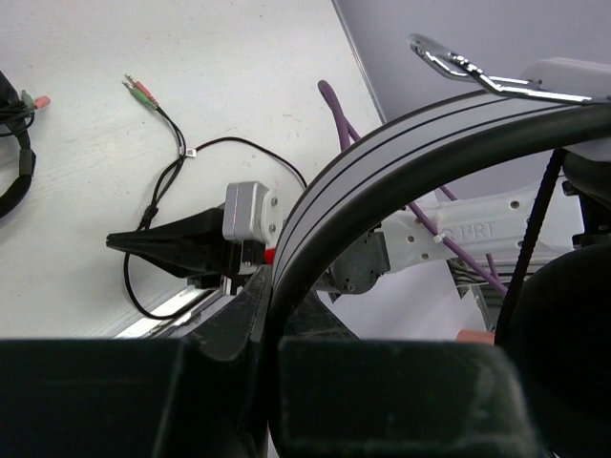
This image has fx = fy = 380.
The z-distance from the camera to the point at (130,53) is 45.7cm.
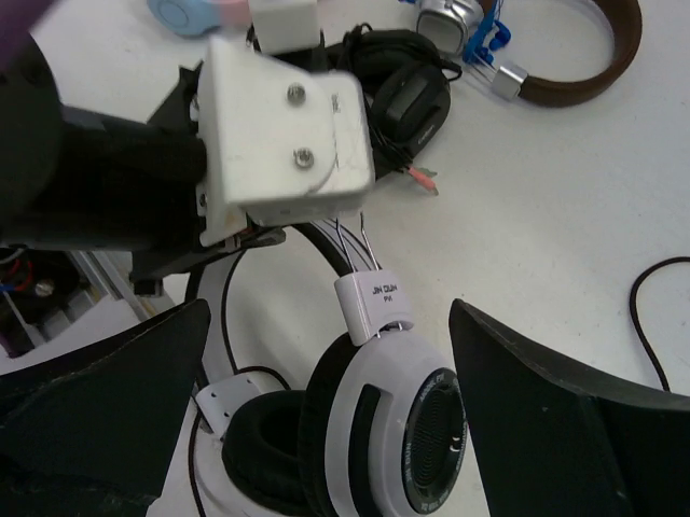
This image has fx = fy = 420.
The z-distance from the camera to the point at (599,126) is 39.8cm.
